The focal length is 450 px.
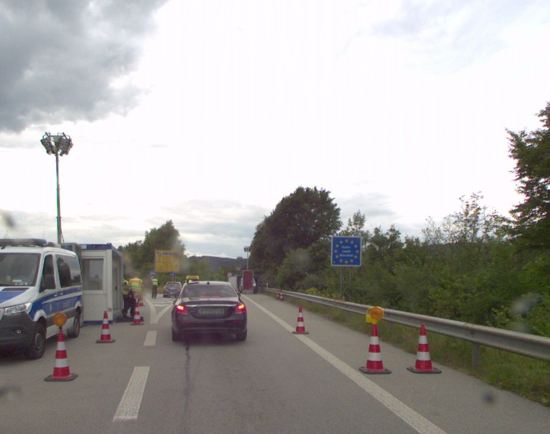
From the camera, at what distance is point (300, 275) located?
34.3 m

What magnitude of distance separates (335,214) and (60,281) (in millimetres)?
46189

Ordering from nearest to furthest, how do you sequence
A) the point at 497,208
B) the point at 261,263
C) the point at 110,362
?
the point at 110,362 < the point at 497,208 < the point at 261,263

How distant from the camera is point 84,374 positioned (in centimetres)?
669

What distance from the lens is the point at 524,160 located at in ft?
47.8

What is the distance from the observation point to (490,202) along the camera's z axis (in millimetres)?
17824

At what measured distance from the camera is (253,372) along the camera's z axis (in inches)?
276

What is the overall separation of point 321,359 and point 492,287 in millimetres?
7094

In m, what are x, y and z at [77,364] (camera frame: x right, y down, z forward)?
(-3.38, 2.47, 7.05)

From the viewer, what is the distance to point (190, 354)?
28.8 ft

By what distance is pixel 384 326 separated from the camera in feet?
39.9

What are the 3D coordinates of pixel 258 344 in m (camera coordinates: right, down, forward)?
(-0.43, 2.88, 10.10)

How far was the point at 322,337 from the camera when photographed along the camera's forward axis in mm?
11610

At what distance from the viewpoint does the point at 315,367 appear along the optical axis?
24.6 ft

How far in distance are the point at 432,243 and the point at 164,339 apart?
13.4m

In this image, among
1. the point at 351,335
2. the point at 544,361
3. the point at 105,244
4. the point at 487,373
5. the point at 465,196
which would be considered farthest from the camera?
the point at 465,196

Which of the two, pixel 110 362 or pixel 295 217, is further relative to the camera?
pixel 295 217

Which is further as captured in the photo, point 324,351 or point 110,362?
point 324,351

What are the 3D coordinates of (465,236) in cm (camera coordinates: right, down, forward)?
(662, 77, 1732)

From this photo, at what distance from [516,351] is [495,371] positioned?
0.40 m

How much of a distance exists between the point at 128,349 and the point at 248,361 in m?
2.98

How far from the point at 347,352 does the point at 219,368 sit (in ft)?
9.66

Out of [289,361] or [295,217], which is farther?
[295,217]
